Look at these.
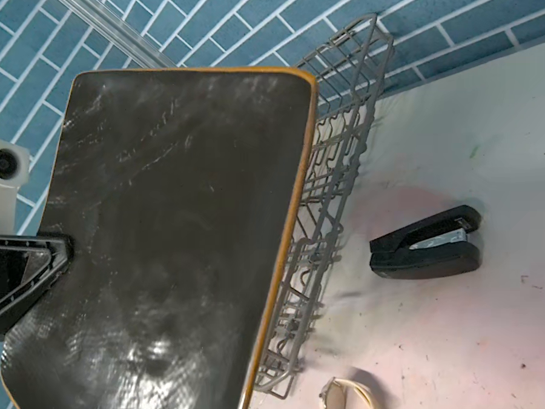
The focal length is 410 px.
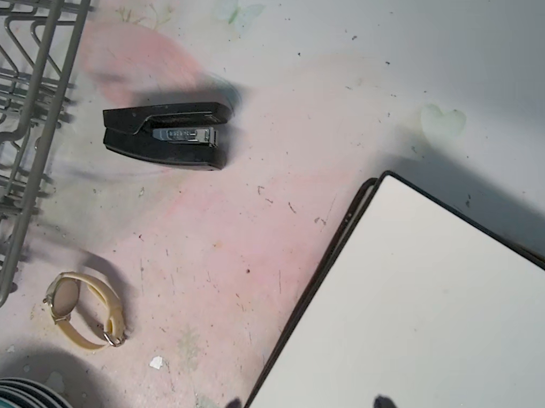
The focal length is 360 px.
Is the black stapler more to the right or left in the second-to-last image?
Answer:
right
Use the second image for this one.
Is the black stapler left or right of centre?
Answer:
left
